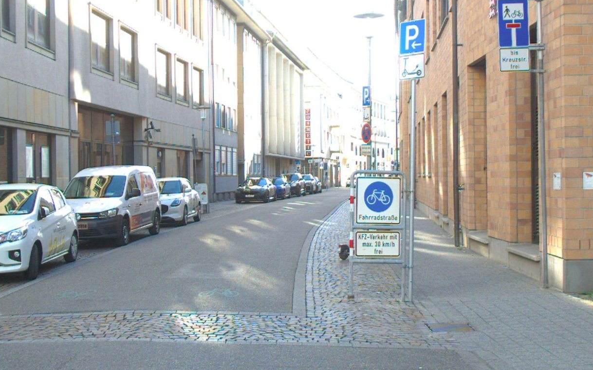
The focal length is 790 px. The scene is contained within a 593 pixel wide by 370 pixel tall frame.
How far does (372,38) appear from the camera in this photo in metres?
16.9

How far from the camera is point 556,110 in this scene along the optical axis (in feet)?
35.0

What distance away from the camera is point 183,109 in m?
39.0

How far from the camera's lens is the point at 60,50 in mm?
23956

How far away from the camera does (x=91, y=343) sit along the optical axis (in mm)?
7266

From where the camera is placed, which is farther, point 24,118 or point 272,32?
point 272,32

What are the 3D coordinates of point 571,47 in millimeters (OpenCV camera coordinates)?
(3539, -1688, 10209)

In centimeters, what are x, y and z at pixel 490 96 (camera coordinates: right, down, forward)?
(347, -151, 1416)

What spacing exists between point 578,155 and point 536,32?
1646 mm

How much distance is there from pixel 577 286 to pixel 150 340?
18.8 feet

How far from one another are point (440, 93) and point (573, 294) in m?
13.1

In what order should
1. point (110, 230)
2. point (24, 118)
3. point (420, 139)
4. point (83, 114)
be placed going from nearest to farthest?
1. point (110, 230)
2. point (24, 118)
3. point (83, 114)
4. point (420, 139)

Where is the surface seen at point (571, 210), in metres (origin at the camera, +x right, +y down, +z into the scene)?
(3.54, 0.31, 10.23)

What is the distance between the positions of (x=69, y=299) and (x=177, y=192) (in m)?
14.9

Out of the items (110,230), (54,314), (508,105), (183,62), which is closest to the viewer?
(54,314)

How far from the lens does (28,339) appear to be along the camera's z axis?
7.62 meters

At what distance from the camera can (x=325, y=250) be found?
16.4m

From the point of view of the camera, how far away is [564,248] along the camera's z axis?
10.5 meters

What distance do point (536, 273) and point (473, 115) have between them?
197 inches

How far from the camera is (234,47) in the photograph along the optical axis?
51110 millimetres

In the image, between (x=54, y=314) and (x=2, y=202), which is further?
(x=2, y=202)

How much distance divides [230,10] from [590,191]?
4195 cm
